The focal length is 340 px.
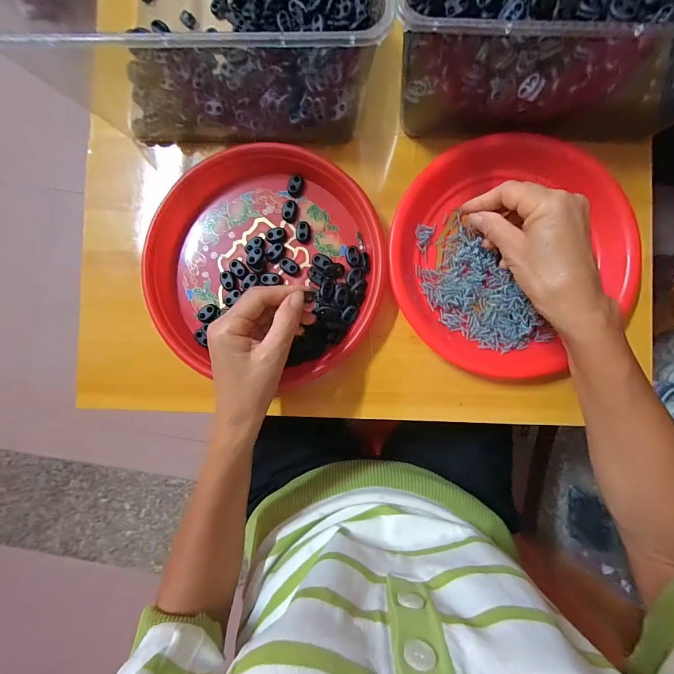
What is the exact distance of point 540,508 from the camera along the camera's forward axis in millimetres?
776

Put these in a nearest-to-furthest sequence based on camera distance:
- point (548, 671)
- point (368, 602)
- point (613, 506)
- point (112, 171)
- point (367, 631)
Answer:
point (548, 671), point (367, 631), point (368, 602), point (613, 506), point (112, 171)

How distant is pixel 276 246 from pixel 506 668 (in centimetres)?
35.8

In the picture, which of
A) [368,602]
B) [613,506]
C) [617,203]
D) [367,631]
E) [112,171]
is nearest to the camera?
[367,631]

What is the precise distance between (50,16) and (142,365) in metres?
1.25

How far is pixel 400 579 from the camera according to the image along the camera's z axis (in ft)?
0.84

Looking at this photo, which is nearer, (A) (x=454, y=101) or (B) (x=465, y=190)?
(A) (x=454, y=101)

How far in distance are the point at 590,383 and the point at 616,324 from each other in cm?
4.7

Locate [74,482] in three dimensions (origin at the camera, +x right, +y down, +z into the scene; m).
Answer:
(-0.710, 0.394, 0.913)

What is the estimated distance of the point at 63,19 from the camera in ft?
3.35

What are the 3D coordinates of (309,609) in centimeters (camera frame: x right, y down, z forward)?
(-1.7, 16.6, 20.6)

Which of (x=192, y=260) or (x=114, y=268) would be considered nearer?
(x=192, y=260)

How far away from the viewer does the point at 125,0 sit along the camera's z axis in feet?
1.29

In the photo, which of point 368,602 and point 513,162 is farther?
point 513,162

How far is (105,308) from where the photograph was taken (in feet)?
1.38

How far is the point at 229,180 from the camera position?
1.203ft

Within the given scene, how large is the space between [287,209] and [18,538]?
1.22m

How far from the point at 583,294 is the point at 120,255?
0.51 metres

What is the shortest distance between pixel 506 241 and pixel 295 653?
1.014 ft

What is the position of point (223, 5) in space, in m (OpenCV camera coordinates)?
(-0.126, -0.370, 0.376)

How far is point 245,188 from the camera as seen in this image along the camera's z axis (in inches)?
14.56

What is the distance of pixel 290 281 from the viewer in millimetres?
358

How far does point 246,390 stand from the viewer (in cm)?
25.6
